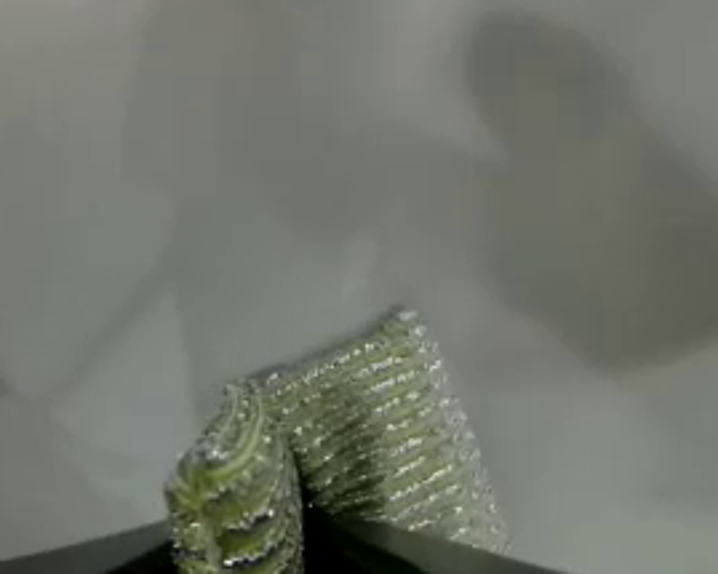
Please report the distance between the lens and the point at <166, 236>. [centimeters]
10 cm
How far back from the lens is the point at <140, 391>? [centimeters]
10 cm
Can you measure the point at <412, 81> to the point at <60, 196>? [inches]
4 in
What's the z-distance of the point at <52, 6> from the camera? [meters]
0.08 m
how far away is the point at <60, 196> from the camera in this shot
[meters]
0.09 m
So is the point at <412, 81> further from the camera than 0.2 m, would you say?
no
